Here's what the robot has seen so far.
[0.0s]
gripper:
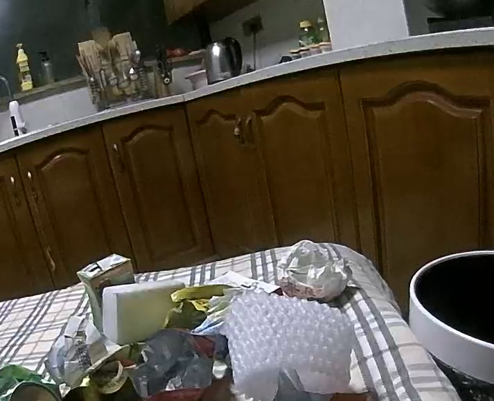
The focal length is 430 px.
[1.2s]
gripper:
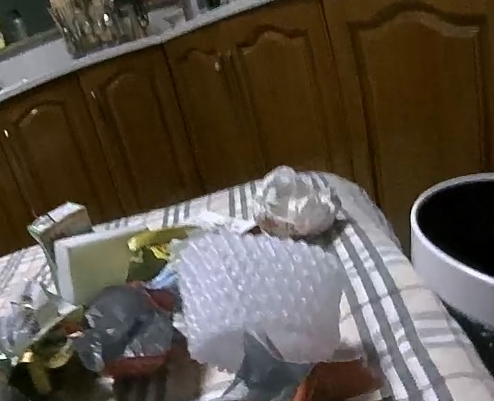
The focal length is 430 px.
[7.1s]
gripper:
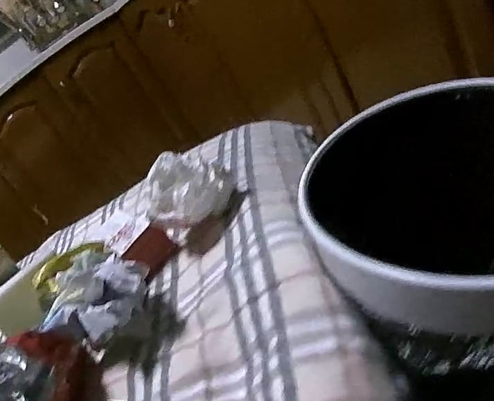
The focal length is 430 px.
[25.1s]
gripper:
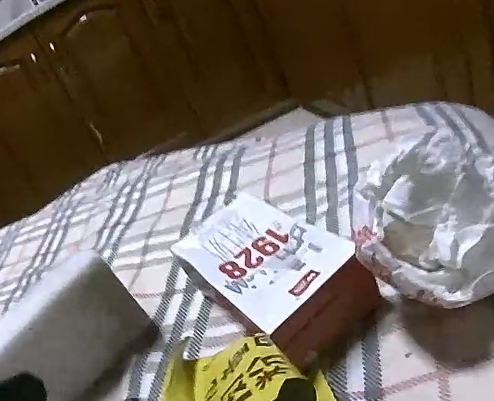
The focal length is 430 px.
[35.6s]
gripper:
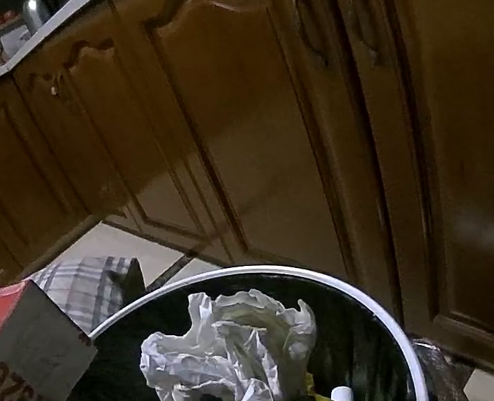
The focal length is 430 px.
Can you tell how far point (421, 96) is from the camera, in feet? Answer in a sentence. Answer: The estimated depth of point (421, 96) from the camera is 1.6 feet.
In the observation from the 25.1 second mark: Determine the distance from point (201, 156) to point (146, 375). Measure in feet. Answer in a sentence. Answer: A straight line from point (201, 156) to point (146, 375) would be 0.6 feet long.
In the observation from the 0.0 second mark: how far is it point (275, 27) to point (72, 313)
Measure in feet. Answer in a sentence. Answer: A straight line from point (275, 27) to point (72, 313) would be 5.9 feet long.
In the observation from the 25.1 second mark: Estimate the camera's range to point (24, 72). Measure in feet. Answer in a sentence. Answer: The z-distance from the camera to point (24, 72) is 3.7 feet.
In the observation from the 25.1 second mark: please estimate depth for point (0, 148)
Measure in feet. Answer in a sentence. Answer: From where the picture was taken, point (0, 148) is about 3.8 feet away.
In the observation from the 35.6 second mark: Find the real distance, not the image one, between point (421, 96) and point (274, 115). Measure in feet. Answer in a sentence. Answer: A straight line from point (421, 96) to point (274, 115) would be 0.8 feet long.
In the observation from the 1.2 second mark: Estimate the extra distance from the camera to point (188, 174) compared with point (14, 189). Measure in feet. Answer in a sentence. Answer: Behind point (14, 189), at a greater camera distance, sits point (188, 174), by 1.2 feet.
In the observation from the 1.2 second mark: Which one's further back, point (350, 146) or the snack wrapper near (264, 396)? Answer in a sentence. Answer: Of point (350, 146) and the snack wrapper near (264, 396), the one sitting further away is point (350, 146).
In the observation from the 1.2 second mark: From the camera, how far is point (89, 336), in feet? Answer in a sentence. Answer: The scene depth at point (89, 336) is 0.7 feet.
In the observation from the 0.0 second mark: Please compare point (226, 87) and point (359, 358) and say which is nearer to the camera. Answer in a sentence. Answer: Between point (359, 358) and point (226, 87), the nearer to the camera turns out to be point (359, 358).
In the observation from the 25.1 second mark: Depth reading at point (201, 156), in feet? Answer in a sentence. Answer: The scene depth at point (201, 156) is 1.1 feet.
